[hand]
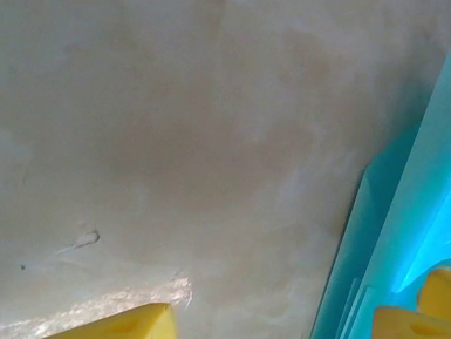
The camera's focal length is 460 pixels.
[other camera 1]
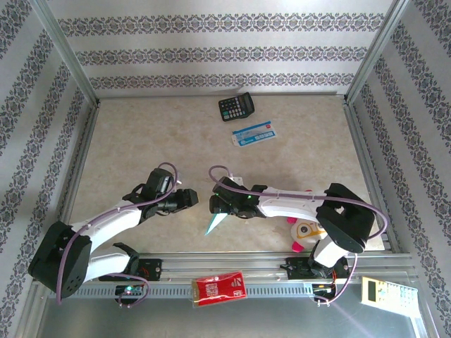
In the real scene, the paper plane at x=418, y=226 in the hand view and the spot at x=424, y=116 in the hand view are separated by 5cm, point to point.
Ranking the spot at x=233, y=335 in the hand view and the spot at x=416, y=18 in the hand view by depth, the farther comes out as the spot at x=416, y=18 in the hand view.
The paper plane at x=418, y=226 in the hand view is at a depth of 20cm.
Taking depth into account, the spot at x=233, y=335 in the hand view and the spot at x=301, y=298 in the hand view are 3cm apart.
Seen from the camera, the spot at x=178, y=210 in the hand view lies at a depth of 14cm.
